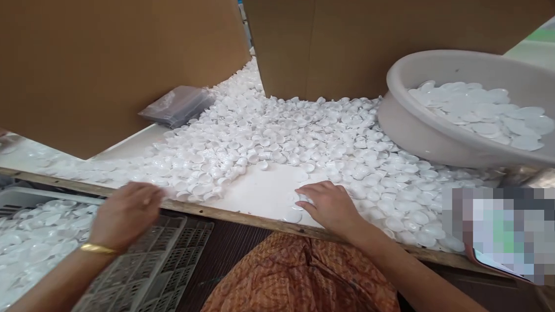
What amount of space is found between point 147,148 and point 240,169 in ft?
0.822

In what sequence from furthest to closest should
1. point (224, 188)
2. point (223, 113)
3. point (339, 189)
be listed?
1. point (223, 113)
2. point (224, 188)
3. point (339, 189)

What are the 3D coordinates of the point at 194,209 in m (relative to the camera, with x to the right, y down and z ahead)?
(-0.154, 0.132, 0.286)

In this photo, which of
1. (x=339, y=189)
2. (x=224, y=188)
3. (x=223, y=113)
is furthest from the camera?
(x=223, y=113)

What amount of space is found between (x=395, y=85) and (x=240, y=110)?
12.78 inches

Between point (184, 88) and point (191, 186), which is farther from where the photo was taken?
point (184, 88)

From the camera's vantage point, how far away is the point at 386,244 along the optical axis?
0.690ft

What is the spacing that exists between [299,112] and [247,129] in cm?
15.5

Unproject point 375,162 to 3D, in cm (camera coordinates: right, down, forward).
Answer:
(21.1, 1.9, 33.4)

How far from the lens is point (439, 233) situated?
0.260m

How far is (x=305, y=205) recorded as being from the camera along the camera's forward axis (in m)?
0.303

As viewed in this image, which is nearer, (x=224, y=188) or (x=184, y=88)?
(x=224, y=188)

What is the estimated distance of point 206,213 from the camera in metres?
0.281

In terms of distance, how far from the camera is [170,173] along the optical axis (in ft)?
1.108

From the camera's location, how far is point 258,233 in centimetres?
75.2

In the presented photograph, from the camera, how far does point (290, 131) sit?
40.0 centimetres

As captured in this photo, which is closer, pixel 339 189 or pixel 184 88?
pixel 339 189

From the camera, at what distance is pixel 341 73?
43.7cm

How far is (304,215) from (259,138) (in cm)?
24.2

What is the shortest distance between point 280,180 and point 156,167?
0.279 metres

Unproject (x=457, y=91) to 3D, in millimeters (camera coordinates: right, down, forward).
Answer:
(375, -179, 328)

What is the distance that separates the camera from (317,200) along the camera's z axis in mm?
277

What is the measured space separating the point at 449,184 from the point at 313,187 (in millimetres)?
240
